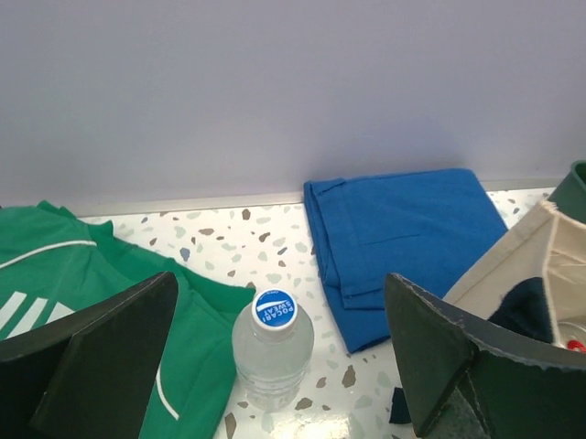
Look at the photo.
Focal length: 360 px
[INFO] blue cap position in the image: (x=275, y=309)
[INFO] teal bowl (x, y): not in the image
